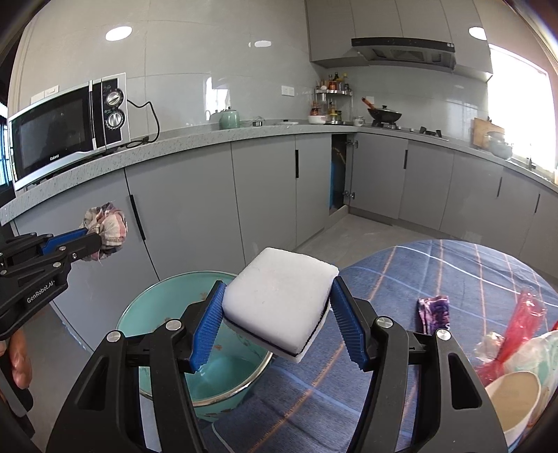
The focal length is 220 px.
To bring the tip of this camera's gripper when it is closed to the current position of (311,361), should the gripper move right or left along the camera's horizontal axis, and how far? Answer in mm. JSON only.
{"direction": "right", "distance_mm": 31}

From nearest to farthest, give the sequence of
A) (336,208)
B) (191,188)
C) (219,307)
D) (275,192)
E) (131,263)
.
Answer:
(219,307)
(131,263)
(191,188)
(275,192)
(336,208)

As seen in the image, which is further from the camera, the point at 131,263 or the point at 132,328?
the point at 131,263

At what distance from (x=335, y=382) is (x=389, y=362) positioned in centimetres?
13.5

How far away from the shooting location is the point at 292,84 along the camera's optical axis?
5.330ft

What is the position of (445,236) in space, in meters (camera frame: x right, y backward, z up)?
(1.365, -1.336, -0.058)

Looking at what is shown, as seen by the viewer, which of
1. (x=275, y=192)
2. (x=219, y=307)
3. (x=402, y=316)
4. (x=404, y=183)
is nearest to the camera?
(x=219, y=307)

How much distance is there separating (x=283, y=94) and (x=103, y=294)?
1.840m

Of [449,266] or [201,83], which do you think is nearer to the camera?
[449,266]

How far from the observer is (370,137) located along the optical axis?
1.465 meters

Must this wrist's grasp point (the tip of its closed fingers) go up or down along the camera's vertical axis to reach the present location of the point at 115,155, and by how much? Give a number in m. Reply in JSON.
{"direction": "up", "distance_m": 0.231}

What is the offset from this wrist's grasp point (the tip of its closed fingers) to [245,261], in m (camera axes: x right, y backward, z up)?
(-0.143, -0.863, -0.114)

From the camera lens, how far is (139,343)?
0.208 feet

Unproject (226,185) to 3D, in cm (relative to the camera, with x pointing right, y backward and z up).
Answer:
(-18.5, -78.1, 16.2)

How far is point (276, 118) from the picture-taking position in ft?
5.304

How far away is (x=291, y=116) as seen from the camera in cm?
173.6

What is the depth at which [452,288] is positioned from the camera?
0.744 feet

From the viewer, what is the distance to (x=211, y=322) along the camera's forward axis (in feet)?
0.289

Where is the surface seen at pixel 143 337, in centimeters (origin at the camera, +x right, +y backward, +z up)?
(-5.4, -6.7, -4.4)

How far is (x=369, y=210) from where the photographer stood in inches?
68.45

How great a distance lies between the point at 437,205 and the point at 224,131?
156.2cm

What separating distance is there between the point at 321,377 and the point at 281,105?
6.155 feet

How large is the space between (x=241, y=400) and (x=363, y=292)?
0.611 feet

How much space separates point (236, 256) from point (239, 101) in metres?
1.090

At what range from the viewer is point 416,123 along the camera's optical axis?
1.550m

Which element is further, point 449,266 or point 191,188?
point 191,188

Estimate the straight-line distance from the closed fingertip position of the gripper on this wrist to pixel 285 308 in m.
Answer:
0.028
